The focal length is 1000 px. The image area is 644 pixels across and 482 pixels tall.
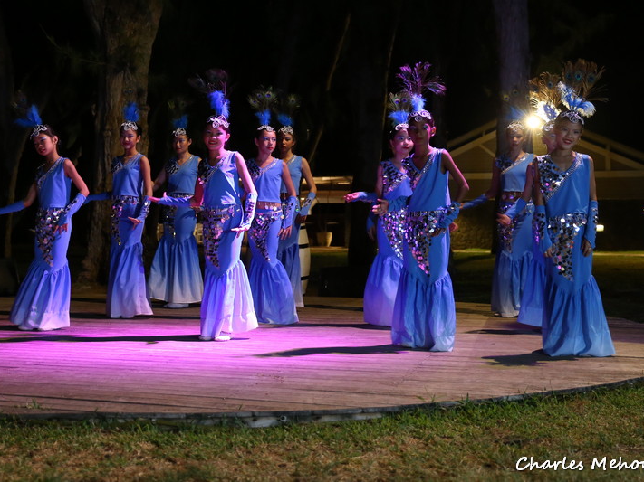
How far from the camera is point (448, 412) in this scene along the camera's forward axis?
5.55 metres

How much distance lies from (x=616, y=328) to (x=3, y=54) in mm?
13491

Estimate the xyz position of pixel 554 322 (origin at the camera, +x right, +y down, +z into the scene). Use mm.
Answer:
(1726, 605, 7456)

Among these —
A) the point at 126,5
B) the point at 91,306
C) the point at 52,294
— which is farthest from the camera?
the point at 126,5

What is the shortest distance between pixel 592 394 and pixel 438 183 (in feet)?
7.59

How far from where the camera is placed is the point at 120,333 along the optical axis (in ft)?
29.2

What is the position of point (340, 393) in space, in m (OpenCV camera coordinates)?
(0.11, 0.90, 5.86)

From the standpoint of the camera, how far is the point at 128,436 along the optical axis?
5.05 m

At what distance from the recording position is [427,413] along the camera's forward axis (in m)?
5.54

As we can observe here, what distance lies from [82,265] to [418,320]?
7.39 m

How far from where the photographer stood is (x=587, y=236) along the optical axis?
24.3 ft

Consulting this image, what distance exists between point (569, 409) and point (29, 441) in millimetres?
2954

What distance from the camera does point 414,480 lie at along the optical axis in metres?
4.44

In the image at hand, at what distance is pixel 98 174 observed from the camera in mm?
13807

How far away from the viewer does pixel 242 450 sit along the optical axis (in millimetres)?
4881

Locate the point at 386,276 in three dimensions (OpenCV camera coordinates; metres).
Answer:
(0.60, 0.33, 9.43)

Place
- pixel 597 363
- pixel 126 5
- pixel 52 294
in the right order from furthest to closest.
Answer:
pixel 126 5 → pixel 52 294 → pixel 597 363

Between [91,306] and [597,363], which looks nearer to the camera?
[597,363]

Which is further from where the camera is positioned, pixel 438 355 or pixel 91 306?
pixel 91 306

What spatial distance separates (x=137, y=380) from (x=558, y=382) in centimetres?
265

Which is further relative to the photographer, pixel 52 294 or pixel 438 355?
pixel 52 294

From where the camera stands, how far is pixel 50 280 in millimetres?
9229

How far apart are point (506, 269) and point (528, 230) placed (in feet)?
1.53
